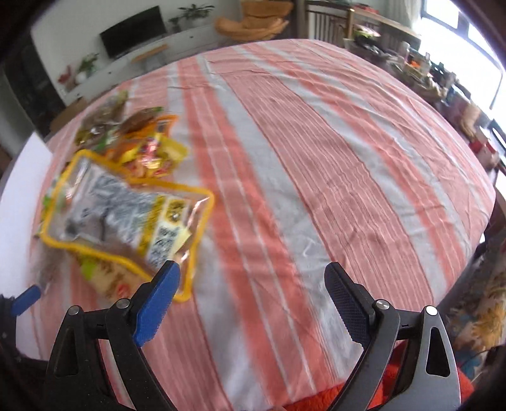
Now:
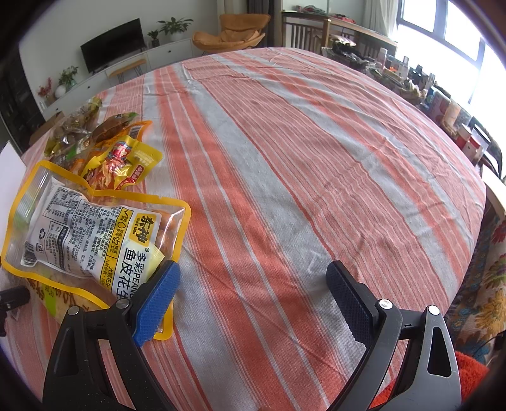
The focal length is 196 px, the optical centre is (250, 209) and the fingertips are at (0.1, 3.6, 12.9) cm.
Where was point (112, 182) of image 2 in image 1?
[145, 173]
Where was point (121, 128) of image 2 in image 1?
[149, 121]
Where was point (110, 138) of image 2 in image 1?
[138, 130]
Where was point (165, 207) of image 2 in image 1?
[192, 195]
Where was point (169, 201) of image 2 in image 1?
[196, 190]
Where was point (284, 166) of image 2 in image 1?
[293, 163]
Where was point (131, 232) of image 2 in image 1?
[165, 213]
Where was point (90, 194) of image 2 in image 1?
[127, 182]
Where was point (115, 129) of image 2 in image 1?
[143, 122]
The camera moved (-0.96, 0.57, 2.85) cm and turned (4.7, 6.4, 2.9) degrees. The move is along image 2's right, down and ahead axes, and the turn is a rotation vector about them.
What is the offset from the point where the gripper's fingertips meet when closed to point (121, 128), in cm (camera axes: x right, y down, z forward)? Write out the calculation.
In image 1: (149, 121)
Lens distortion: too large to triangulate
Depth by eye ≈ 19.9 cm
Right of the camera ≈ -16.9 cm
Down from the camera ≈ -10.7 cm
From the fingertips = (right, down, depth) - fingertips = (-16.9, -10.7, 19.9) - (0.1, 3.6, 12.9) = (-17.0, -14.3, 7.0) cm
Between the fingers? no
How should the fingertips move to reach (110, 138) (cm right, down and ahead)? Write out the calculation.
In image 1: (138, 130)
Lens distortion: too large to triangulate
Depth by eye ≈ 19.1 cm
Right of the camera ≈ -18.0 cm
Down from the camera ≈ -9.1 cm
From the fingertips = (right, down, depth) - fingertips = (-18.0, -9.1, 19.1) - (0.1, 3.6, 12.9) = (-18.1, -12.7, 6.2) cm
Between the fingers? no
